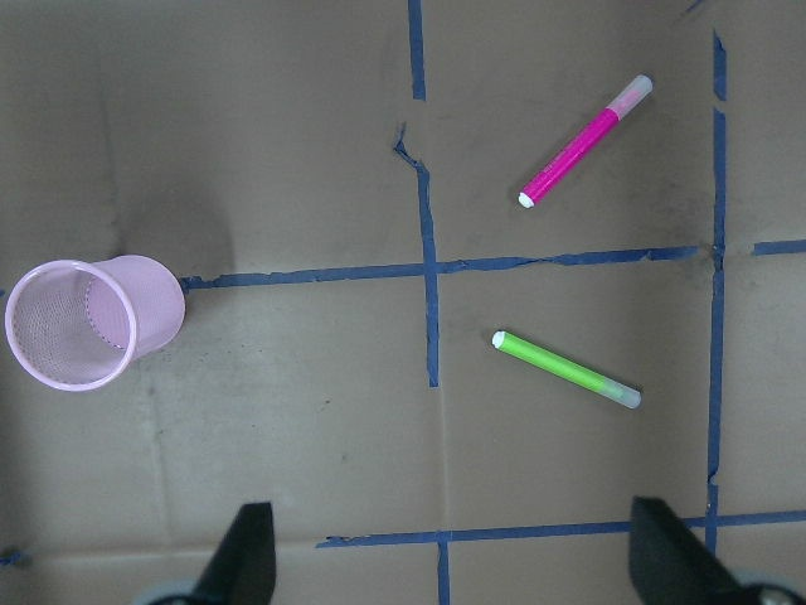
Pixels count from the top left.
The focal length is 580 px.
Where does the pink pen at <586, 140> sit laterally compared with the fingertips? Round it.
13 centimetres to the right
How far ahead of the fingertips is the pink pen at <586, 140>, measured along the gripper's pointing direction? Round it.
31 centimetres
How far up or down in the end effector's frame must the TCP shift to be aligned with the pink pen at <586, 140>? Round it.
16 centimetres up
